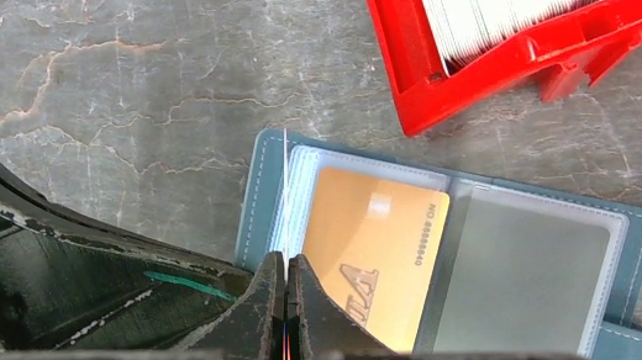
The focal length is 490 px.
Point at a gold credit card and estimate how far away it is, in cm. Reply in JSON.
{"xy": [375, 229], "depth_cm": 18.6}
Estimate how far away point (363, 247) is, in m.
0.188
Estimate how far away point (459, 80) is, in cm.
14.5
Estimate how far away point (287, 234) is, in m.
0.184
